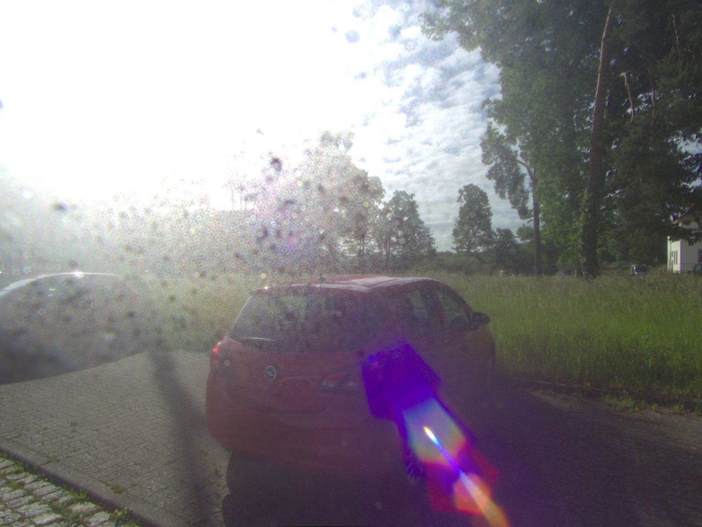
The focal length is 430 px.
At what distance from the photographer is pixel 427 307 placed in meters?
3.72

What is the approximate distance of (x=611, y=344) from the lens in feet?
19.2

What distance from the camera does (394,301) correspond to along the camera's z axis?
3089mm

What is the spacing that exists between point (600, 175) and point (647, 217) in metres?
4.35

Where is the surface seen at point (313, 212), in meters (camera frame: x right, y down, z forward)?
(-4.68, -5.98, 52.41)

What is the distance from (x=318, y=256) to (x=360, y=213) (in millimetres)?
10634

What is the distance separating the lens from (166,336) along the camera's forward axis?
8.98 metres

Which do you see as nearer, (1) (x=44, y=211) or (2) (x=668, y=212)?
(2) (x=668, y=212)

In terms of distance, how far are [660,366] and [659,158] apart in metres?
14.5

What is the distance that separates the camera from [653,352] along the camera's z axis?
18.6 ft

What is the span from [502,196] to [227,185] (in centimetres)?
3208

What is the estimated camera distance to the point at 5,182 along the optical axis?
43.6 meters

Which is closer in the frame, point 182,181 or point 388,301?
point 388,301

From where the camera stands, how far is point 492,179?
45.7m

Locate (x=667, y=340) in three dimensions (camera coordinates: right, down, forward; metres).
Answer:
(4.09, 0.96, 5.84)

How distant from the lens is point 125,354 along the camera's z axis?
7.70m

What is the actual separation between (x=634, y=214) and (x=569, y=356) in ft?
48.3

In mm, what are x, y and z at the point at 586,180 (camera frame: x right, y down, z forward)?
(12539, -4264, 23962)

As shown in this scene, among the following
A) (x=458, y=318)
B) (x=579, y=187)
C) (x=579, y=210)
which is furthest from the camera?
(x=579, y=210)

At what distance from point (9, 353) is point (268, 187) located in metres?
49.6

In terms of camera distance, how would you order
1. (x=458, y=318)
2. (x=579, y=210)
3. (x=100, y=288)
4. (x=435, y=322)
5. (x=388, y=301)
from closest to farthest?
(x=388, y=301) < (x=435, y=322) < (x=458, y=318) < (x=100, y=288) < (x=579, y=210)

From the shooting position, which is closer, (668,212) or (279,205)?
(668,212)

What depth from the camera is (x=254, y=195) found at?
181ft
